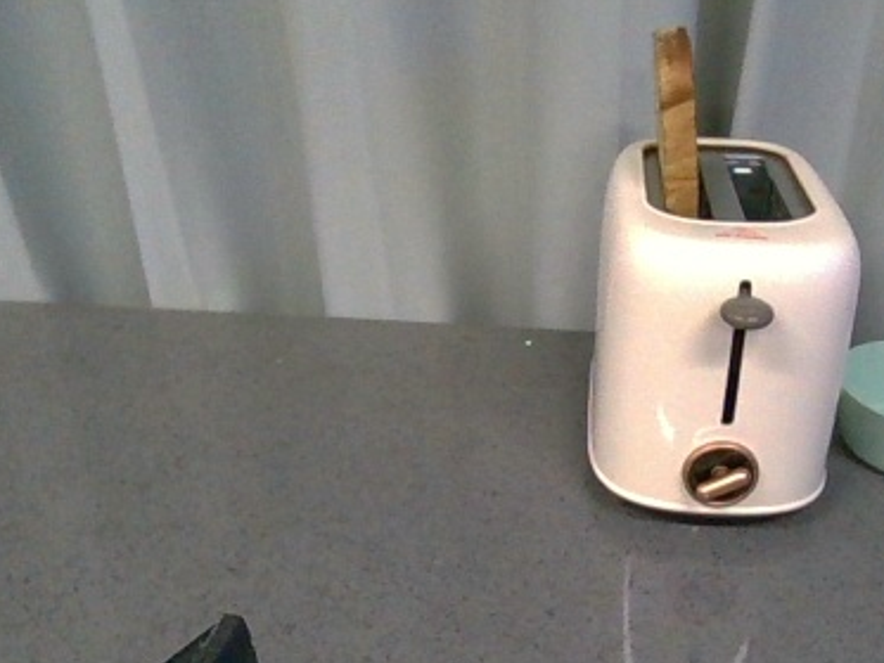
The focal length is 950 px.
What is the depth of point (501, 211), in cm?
71.1
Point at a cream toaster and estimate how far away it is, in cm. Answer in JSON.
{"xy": [726, 309], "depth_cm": 43.0}
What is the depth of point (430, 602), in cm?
47.2
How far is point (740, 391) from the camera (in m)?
0.472
